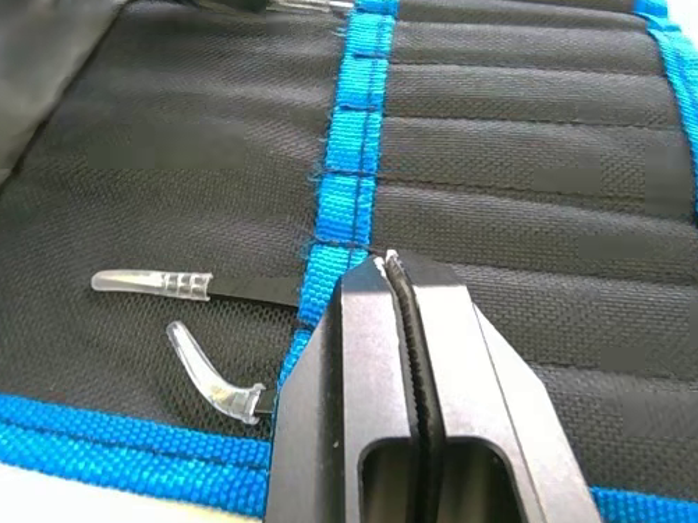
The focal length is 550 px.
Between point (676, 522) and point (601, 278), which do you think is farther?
point (601, 278)

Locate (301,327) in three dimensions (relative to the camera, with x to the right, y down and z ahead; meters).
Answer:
(-0.010, 0.013, 0.113)

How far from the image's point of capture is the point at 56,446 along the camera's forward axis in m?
0.10

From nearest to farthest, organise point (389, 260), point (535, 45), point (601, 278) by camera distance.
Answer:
1. point (389, 260)
2. point (601, 278)
3. point (535, 45)

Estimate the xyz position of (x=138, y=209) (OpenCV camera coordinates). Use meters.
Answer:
(-0.052, -0.013, 0.133)

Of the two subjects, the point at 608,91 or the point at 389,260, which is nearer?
the point at 389,260

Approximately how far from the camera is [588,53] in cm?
16.3

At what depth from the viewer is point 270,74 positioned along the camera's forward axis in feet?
0.52

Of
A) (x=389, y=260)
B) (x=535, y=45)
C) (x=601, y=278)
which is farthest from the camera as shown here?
(x=535, y=45)

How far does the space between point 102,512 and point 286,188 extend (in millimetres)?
78

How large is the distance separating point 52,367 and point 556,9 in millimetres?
179

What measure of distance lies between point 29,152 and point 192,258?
0.06 metres

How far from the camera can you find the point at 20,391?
10.9 cm

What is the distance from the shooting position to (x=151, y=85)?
158 mm

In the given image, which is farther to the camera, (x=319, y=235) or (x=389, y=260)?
(x=319, y=235)

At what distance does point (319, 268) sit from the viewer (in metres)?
0.12

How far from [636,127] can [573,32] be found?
0.148 feet

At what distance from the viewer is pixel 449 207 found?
12.9 cm

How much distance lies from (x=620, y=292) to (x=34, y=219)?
0.14 m

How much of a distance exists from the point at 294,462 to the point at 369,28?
14.4 centimetres

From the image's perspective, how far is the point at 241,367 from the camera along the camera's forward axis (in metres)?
0.11

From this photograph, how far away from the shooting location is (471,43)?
165mm

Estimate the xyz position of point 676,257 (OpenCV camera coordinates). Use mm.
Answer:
(72, -1, 122)
